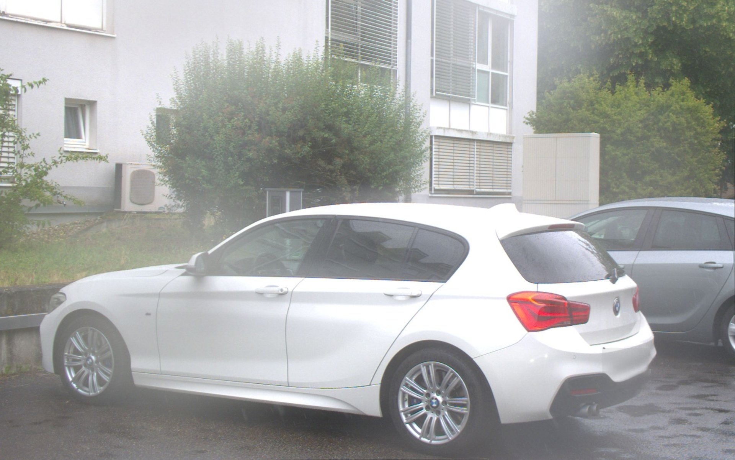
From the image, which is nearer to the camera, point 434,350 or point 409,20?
point 434,350

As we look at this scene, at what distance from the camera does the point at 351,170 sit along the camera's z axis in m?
15.9

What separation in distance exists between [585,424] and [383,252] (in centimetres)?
153

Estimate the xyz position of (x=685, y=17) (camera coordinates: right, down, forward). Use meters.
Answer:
(9.50, -6.13, 38.89)

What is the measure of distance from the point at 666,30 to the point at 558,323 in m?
36.1

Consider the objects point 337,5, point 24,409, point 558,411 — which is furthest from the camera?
point 337,5

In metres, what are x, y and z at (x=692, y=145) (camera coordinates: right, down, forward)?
(6.67, -1.61, 26.76)

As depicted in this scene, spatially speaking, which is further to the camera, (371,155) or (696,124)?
(696,124)

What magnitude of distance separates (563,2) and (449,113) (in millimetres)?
12784

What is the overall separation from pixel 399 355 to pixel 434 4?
2108 centimetres

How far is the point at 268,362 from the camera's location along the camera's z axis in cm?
816

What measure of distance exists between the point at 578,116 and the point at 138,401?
19674mm

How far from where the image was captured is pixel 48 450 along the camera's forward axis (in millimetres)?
7611

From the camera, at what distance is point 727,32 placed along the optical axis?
130 ft

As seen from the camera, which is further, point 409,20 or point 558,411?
point 409,20

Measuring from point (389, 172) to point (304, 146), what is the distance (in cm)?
115

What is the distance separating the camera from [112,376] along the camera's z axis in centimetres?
896

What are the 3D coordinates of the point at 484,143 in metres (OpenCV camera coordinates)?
(2.73, -1.85, 30.13)

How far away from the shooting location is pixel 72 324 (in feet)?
29.9

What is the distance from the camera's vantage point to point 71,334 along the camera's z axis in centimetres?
923

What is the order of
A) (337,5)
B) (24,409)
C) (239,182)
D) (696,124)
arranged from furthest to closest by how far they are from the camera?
(696,124), (337,5), (239,182), (24,409)

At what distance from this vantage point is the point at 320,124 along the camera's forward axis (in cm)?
1548

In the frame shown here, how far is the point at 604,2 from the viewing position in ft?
139
